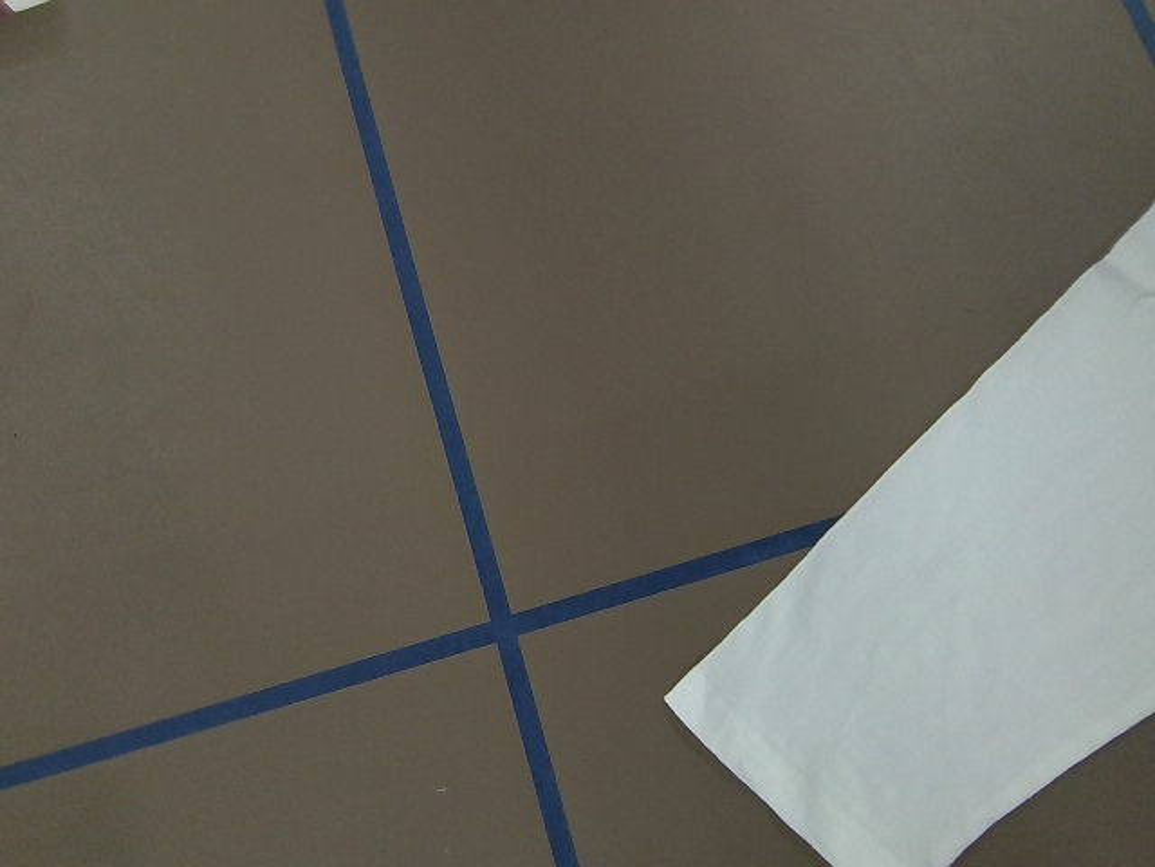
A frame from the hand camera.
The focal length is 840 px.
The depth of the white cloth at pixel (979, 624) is 0.376 m.
